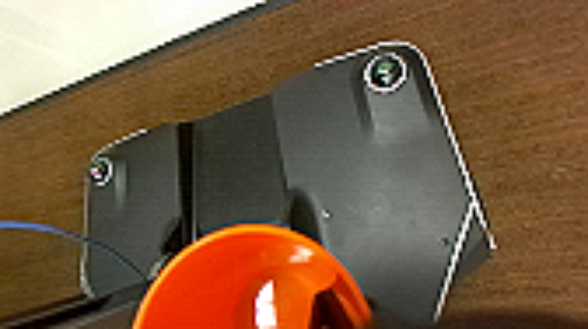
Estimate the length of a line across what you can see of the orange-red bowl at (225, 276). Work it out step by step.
True size ~ 6.6 cm
Opposite edges: (159, 276), (348, 276)
Apparent size = 348 - 159 = 189 px
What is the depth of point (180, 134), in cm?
58.0
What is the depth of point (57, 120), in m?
0.893
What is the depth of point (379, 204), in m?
0.412
